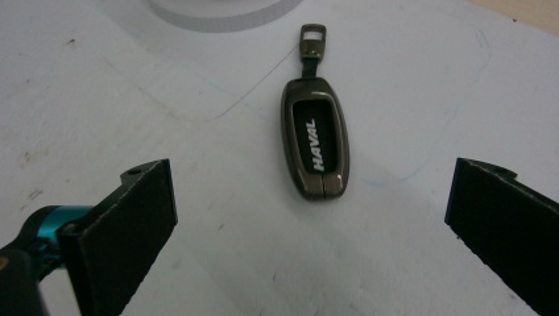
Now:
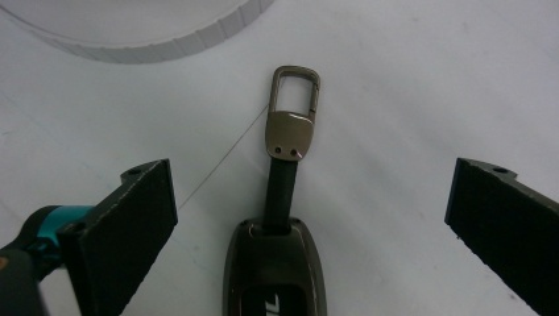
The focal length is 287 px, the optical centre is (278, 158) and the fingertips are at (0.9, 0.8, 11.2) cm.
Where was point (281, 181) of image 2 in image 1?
[310, 66]
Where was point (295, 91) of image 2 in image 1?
[314, 35]
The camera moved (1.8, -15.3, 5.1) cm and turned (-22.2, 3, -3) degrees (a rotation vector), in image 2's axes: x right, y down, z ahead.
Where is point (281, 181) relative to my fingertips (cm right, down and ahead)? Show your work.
Same point in image 1: (310, 66)
Lens distortion: small
With the camera's turn undone = (310, 66) rotated by (22.2, -3, 3) degrees = (310, -79)
Parallax in y = -79 - 181 = -260 px
Pixels from centre = -79 - 158 = -237 px
Depth = (focal length · move down - pixels from centre · move ahead) / parallax = (287 · (-15.3) - (-237) · 5.1) / (-260) = (-4391.1 - (-1208.7)) / (-260) = -3182.4 / (-260) = 12.2 cm
Right of the camera = (x - centre x) · depth / focal length = (281 - 278) · 12.2 / 287 = 0.1 cm
Down from the camera = (y - centre y) · depth / focal length = (181 - 158) · 12.2 / 287 = 1.0 cm
From the fingertips = (right, down, depth) - fingertips = (0.1, 1.0, 12.2) - (0.9, 0.8, 11.2) = (-0.8, 0.2, 1.0) cm
Between the fingers? maybe
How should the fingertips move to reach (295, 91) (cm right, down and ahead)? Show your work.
Same point in image 1: (314, 35)
Lens distortion: small
With the camera's turn undone = (314, 35) rotated by (22.2, -3, 3) degrees = (319, -129)
Parallax in y = -129 - 91 = -220 px
Pixels from centre = -129 - 158 = -287 px
Depth = (focal length · move down - pixels from centre · move ahead) / parallax = (287 · (-15.3) - (-287) · 5.1) / (-220) = (-4391.1 - (-1463.7)) / (-220) = -2927.4 / (-220) = 13.3 cm
Right of the camera = (x - centre x) · depth / focal length = (295 - 278) · 13.3 / 287 = 0.8 cm
Down from the camera = (y - centre y) · depth / focal length = (91 - 158) · 13.3 / 287 = -3.1 cm
From the fingertips = (right, down, depth) - fingertips = (0.8, -3.1, 13.3) - (0.9, 0.8, 11.2) = (-0.1, -3.9, 2.1) cm
Between the fingers? no
